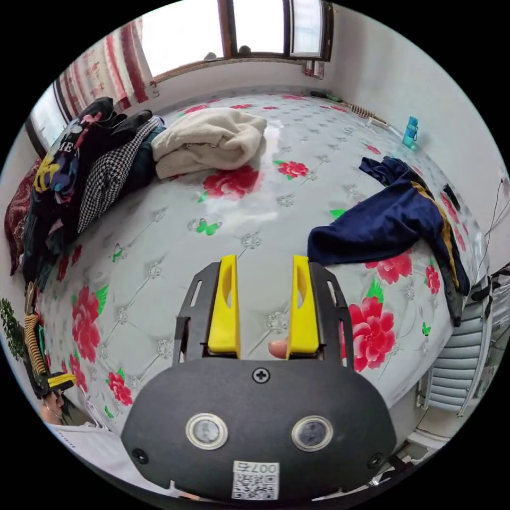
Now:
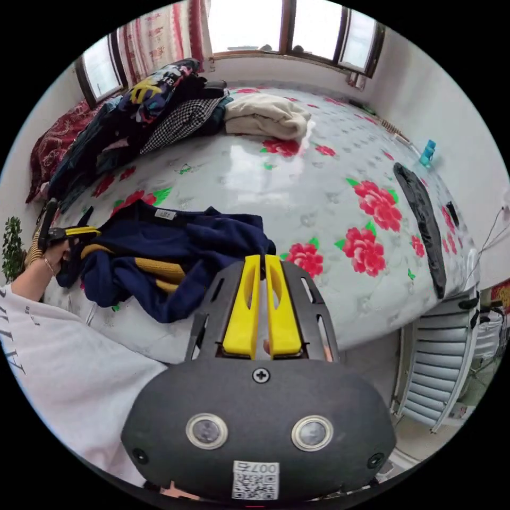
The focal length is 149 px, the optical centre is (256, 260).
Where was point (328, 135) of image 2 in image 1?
[294, 143]
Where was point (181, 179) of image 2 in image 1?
[115, 270]
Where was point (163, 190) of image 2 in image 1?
[102, 290]
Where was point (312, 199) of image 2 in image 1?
[282, 276]
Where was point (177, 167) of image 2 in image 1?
[110, 250]
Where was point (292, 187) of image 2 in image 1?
[248, 262]
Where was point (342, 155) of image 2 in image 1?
[318, 170]
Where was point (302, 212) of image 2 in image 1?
[267, 309]
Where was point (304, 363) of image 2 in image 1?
on the gripper
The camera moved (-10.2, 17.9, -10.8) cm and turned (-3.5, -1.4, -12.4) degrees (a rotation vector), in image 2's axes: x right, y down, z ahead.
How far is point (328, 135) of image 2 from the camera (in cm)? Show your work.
Same point in image 1: (294, 143)
Lens distortion: too large to triangulate
Depth ~ 48.7 cm
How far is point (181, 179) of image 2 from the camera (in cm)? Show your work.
Same point in image 1: (115, 270)
Lens distortion: too large to triangulate
Depth ~ 37.2 cm
